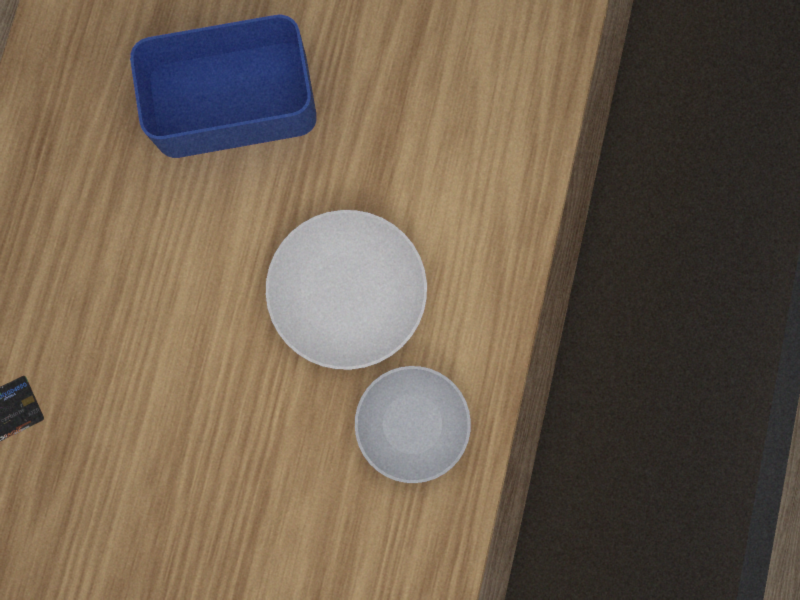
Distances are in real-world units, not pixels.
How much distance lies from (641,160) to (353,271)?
683 mm

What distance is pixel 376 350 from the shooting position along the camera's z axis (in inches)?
37.29

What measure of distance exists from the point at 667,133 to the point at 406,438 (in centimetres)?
65.6

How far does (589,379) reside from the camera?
1.457 m

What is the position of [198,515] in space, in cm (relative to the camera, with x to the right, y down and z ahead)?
(-21.4, 22.9, 94.4)

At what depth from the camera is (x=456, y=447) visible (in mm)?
930

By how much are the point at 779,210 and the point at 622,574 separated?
45.4 centimetres

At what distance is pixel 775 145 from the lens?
0.833 meters

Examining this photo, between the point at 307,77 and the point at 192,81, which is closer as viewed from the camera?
the point at 307,77

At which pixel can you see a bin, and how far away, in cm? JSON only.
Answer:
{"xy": [223, 86], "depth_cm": 100.6}

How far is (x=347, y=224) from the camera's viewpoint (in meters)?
0.965

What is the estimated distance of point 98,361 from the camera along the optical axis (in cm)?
96.7

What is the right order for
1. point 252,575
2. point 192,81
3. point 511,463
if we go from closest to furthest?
1. point 252,575
2. point 192,81
3. point 511,463

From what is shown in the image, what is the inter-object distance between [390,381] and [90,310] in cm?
33.9

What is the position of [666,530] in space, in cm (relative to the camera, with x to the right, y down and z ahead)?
(26.5, 22.9, 88.6)

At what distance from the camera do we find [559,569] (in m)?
1.344

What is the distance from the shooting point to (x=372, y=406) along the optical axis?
943mm
